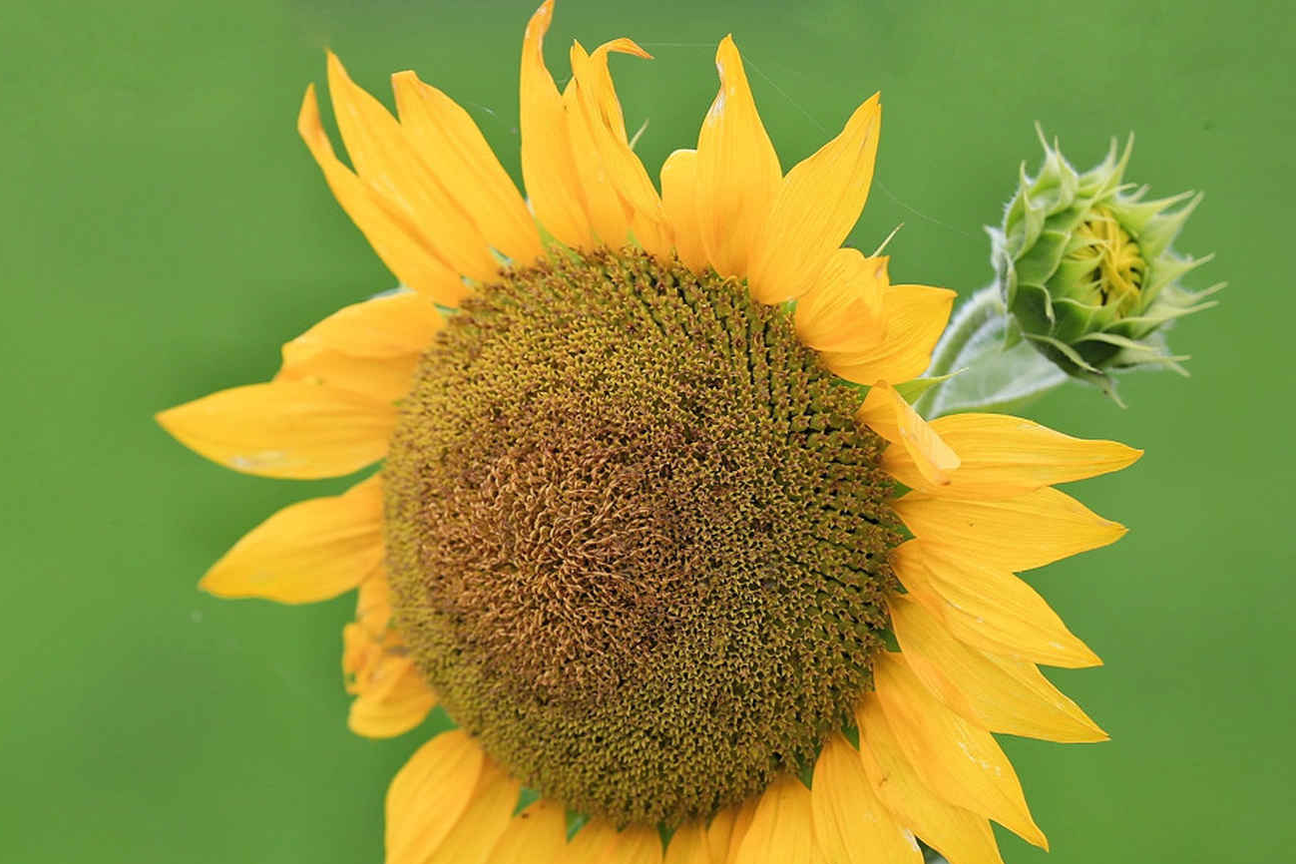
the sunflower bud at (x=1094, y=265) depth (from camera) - 20.9 in
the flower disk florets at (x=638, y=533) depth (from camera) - 20.6 in
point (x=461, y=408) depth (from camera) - 21.8 in
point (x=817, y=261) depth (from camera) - 20.0 in
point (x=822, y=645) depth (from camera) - 20.5 in
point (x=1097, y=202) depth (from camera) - 21.2 in
